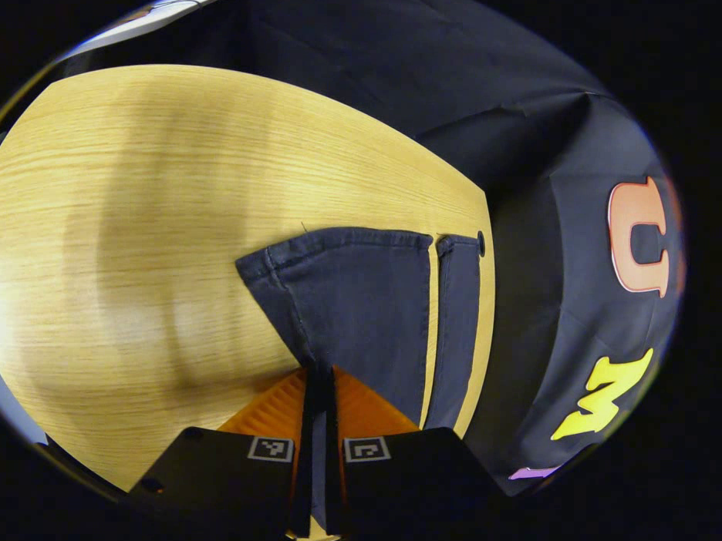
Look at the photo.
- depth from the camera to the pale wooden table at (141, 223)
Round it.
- 8 centimeters
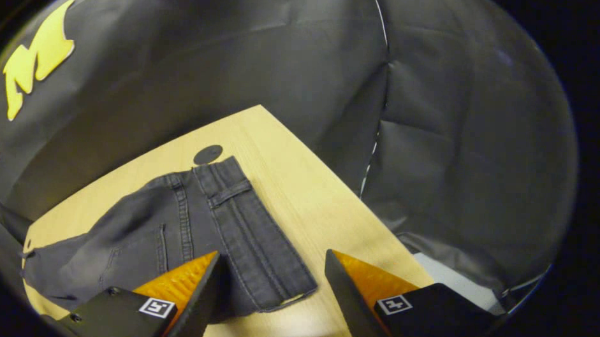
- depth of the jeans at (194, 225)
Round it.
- 18 centimeters
